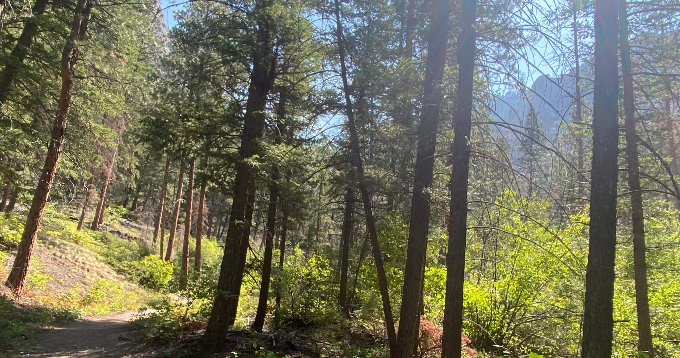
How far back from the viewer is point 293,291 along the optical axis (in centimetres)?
1144

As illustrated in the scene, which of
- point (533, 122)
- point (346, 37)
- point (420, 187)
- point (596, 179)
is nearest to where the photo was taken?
point (596, 179)

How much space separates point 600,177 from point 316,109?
5720 millimetres

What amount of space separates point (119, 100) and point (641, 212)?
595 inches

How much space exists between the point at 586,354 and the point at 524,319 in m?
4.94

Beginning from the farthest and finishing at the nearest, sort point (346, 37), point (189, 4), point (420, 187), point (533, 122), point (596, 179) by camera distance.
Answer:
point (189, 4), point (346, 37), point (420, 187), point (533, 122), point (596, 179)

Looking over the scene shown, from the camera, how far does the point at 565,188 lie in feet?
18.2

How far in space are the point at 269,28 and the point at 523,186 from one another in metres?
7.00

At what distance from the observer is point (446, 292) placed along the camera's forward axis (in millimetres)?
5492

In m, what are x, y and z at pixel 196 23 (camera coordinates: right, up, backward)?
(-3.57, 3.85, -8.81)

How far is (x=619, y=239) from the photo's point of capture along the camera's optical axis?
448 inches

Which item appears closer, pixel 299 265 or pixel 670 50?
pixel 670 50

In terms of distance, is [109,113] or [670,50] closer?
[670,50]

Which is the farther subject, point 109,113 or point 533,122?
point 109,113

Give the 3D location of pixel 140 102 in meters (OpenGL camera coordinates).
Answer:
(-7.13, 2.72, -12.66)

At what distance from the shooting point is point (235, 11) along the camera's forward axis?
29.1ft

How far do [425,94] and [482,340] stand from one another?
6625 mm

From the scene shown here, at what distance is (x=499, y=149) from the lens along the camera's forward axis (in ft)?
20.0

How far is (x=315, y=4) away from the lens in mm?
8344

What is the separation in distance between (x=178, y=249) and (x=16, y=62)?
66.0 ft

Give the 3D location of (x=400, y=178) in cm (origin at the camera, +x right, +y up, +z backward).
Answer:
(151, 2, -893)

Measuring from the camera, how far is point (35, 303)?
9914 millimetres

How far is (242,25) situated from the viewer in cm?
884
